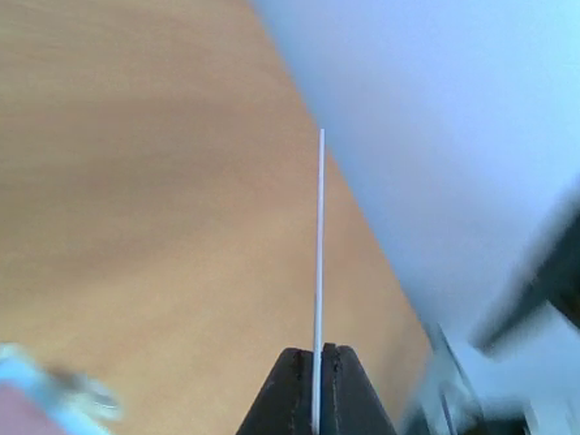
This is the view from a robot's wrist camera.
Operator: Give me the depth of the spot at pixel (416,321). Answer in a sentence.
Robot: The depth is 785 mm.
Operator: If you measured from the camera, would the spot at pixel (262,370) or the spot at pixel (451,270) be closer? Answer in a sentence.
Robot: It looks like the spot at pixel (262,370) is nearer.
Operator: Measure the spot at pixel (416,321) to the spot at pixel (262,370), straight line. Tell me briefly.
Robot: Straight line: 391 mm.
